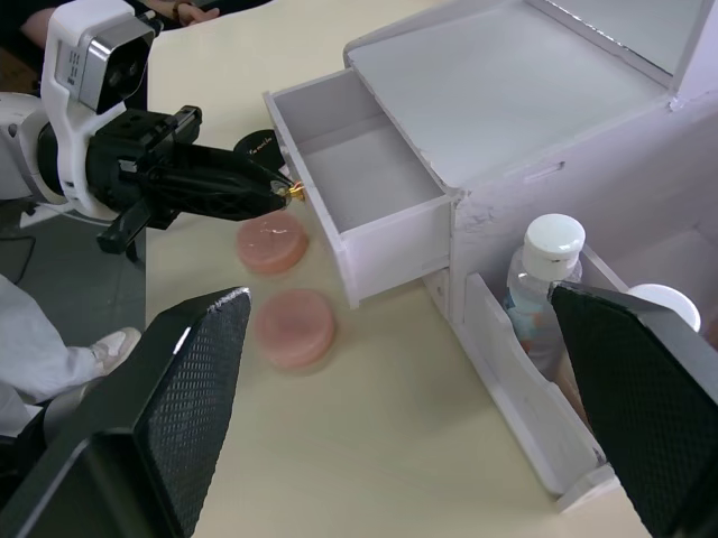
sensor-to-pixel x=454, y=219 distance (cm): 20.6
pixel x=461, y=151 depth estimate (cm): 21.2
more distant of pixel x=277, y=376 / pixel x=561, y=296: pixel x=277, y=376
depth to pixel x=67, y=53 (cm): 19.3
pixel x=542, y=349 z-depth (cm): 21.6
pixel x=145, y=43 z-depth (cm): 21.2
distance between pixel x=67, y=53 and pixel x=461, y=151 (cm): 18.6
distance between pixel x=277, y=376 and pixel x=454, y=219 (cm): 15.5
